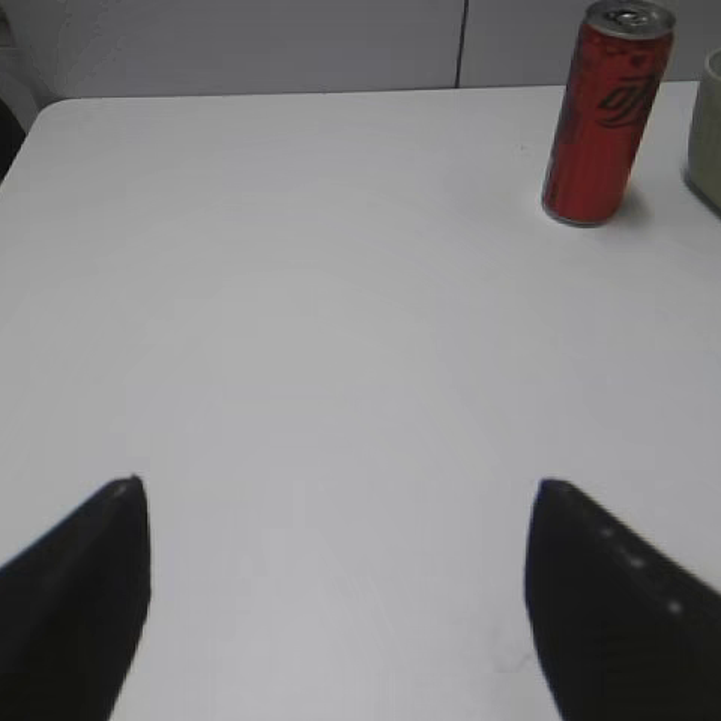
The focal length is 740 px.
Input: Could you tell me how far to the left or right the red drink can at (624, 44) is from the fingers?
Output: right 17.2 cm
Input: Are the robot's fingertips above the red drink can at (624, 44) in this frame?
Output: no
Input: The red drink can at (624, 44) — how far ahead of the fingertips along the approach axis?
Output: 36.9 cm
